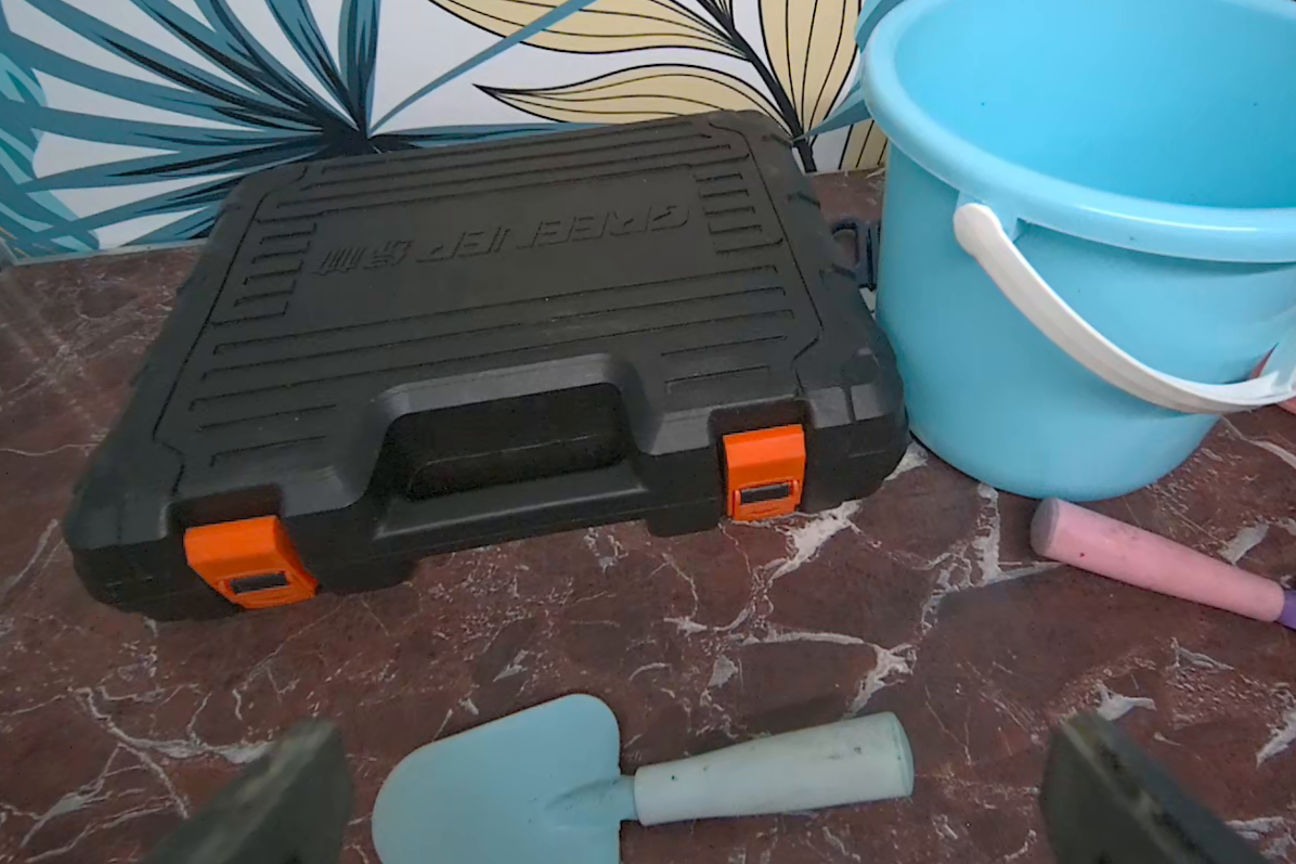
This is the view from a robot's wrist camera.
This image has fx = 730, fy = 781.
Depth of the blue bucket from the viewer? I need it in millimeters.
386
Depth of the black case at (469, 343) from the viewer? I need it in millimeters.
354
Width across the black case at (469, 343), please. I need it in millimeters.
350
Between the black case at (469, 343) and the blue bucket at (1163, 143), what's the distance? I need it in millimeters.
372
